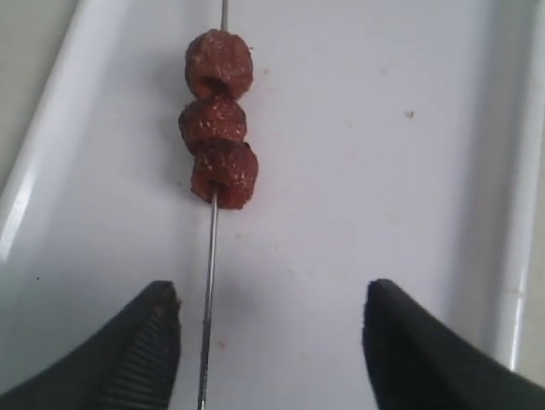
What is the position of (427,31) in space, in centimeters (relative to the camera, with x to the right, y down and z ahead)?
(6.1, -6.8, 17.6)

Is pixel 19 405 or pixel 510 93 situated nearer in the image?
pixel 19 405

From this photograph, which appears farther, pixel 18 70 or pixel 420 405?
pixel 18 70

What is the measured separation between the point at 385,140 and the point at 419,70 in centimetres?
3.1

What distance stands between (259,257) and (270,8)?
0.354 feet

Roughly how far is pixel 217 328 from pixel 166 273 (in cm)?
2.9

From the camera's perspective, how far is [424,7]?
179 mm

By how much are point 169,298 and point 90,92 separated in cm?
12.9

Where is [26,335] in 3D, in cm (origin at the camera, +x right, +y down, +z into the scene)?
(-9.4, 5.0, 17.6)

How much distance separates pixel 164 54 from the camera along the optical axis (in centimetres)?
19.7

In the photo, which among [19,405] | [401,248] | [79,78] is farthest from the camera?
[79,78]

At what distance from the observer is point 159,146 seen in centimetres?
18.6

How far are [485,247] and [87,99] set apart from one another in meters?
0.170

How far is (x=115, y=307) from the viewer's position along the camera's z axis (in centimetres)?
17.2

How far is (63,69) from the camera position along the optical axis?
7.69 inches

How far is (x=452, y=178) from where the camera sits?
0.160 metres

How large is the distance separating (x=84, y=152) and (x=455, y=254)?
0.499 ft

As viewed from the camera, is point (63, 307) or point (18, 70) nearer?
point (63, 307)

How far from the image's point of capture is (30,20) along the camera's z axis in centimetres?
22.0

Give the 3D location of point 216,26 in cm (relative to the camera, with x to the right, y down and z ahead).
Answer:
(-2.5, -7.8, 19.6)

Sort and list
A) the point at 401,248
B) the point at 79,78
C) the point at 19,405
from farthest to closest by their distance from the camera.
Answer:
the point at 79,78, the point at 401,248, the point at 19,405

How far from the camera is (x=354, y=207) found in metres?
0.164

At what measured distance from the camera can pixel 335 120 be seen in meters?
0.174
